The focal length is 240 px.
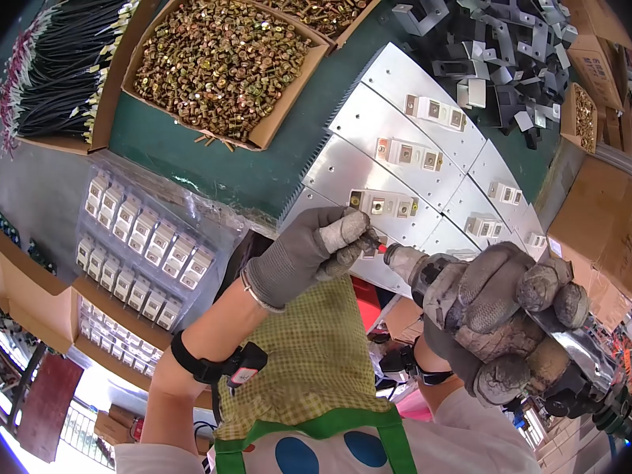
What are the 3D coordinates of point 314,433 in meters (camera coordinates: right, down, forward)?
(-0.002, 0.196, 0.184)

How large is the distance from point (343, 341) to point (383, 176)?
31.8 cm

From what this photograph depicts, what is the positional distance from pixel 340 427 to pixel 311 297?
34.8cm

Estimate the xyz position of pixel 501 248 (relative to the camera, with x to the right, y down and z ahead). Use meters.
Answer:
(0.099, 0.006, 0.102)

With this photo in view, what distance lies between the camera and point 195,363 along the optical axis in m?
0.21

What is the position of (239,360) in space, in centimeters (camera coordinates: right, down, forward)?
(-9.1, 14.7, 25.3)

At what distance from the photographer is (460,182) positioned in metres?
0.29

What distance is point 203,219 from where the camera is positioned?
1.033ft

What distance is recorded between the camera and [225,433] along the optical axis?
0.576 ft

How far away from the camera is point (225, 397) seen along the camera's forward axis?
35.0 centimetres

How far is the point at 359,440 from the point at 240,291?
7.59 inches

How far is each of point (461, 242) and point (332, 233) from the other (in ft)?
0.84

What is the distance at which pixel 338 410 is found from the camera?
19.3 centimetres

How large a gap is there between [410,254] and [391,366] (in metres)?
0.19

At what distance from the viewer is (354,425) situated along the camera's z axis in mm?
174

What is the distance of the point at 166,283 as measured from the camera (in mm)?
331

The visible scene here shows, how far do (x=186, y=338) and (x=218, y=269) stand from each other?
0.14 m

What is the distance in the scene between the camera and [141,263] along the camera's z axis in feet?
1.03
